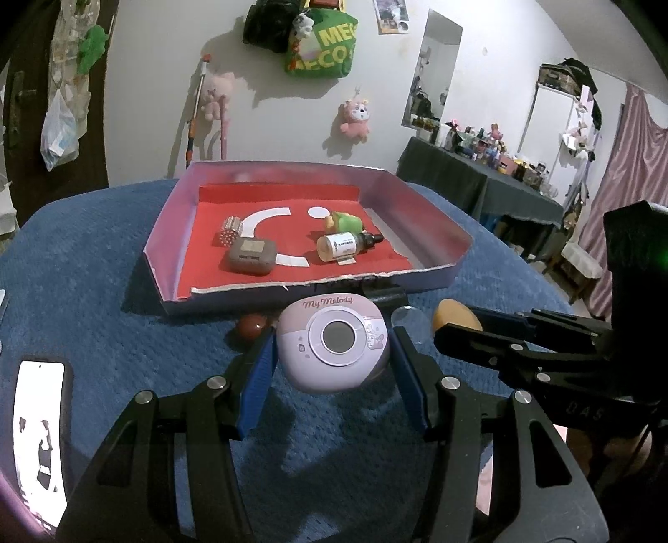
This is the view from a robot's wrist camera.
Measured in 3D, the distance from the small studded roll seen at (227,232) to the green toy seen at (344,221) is five inches.
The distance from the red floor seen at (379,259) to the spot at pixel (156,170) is fifty-six inches.
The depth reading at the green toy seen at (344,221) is twelve inches.
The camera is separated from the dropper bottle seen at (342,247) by eleven inches.
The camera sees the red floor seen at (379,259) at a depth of twelve inches.
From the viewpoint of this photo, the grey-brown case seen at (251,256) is nine inches away.
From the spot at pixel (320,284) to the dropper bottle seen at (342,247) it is four inches.
